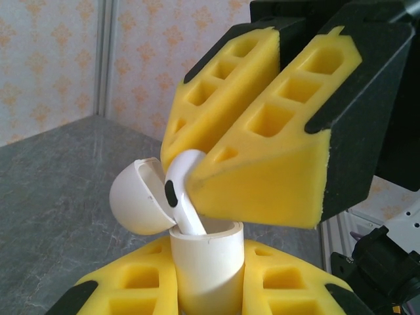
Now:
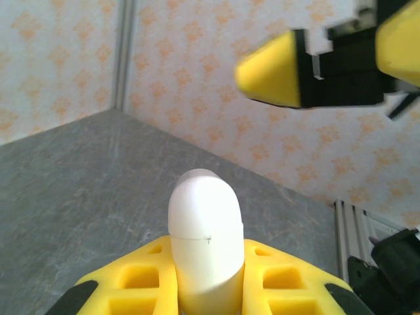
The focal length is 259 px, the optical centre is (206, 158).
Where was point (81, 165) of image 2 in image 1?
[62, 173]
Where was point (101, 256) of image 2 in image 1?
[84, 264]
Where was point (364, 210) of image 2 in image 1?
hidden
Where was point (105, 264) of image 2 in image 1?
[88, 272]
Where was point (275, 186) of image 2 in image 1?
hidden
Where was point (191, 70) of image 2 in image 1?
[173, 74]
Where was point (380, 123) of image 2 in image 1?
hidden
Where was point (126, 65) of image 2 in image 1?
[108, 70]
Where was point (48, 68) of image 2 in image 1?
[26, 75]
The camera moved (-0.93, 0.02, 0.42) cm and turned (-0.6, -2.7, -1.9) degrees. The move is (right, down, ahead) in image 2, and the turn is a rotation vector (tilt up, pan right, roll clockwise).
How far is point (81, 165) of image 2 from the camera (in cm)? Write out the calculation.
In image 1: (62, 173)
Lens distortion: small
Corrected for the turn = (62, 173) rotated by (0.6, 2.7, 1.9) degrees = (77, 165)
Shift in x = 77 - 81 = -4 px, too small to triangulate
Depth: about 54.1 cm
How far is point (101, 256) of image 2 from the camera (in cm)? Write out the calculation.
In image 1: (84, 264)
Lens distortion: small
Corrected for the turn = (84, 264) rotated by (0.6, 2.7, 1.9) degrees = (96, 255)
Shift in x = 96 - 101 = -5 px, too small to triangulate
Depth: about 38.1 cm
